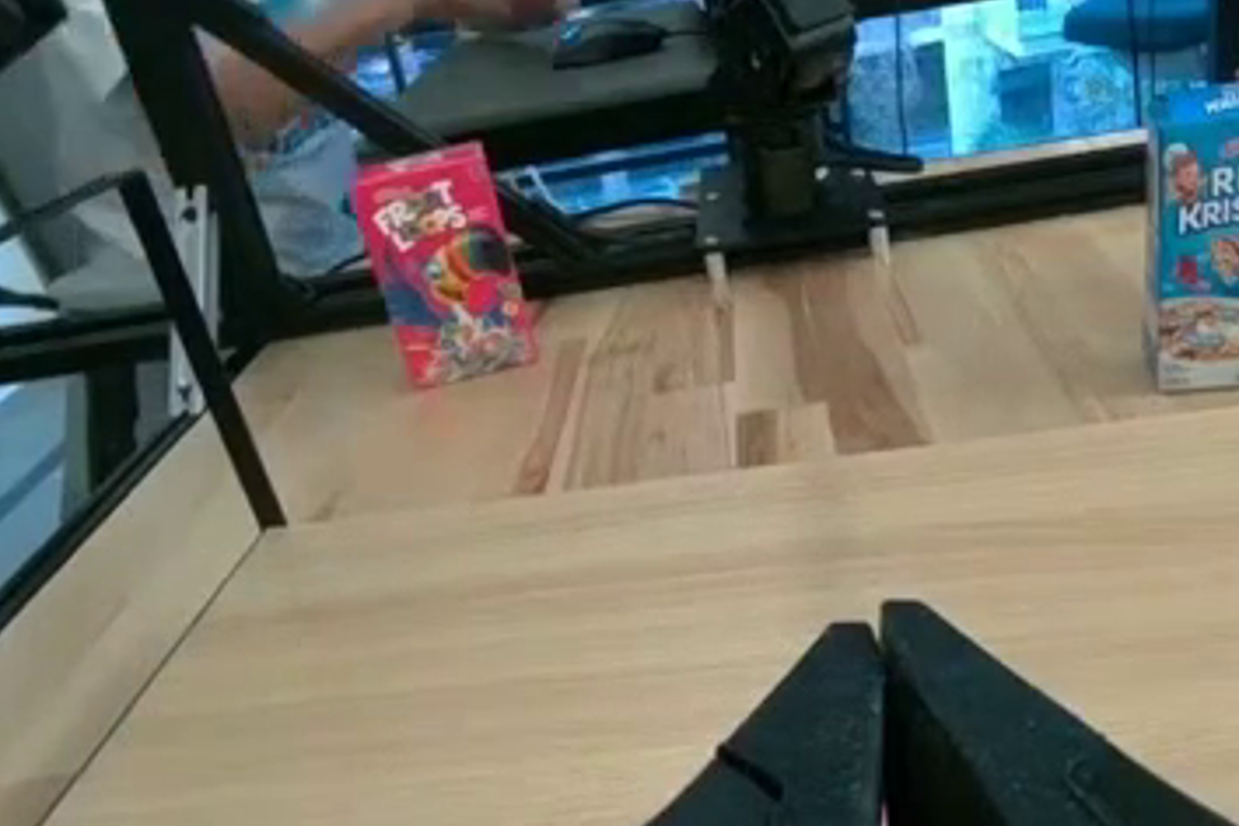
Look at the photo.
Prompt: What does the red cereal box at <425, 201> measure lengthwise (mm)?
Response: 123 mm

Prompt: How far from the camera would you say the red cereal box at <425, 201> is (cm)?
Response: 60.8 cm

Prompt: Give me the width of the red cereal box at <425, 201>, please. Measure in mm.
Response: 74 mm

